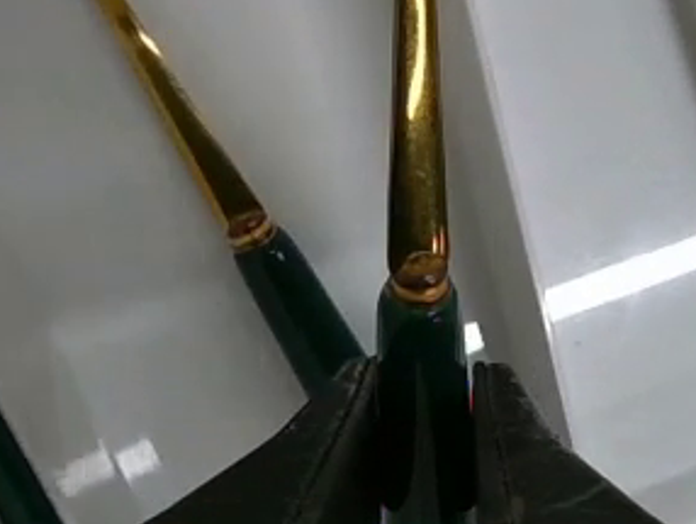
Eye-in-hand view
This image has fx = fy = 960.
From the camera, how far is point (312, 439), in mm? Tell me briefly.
Looks like 107 millimeters.
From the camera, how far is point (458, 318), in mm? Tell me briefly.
Looks like 132 millimeters.
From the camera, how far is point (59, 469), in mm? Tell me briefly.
Looks like 178 millimeters.
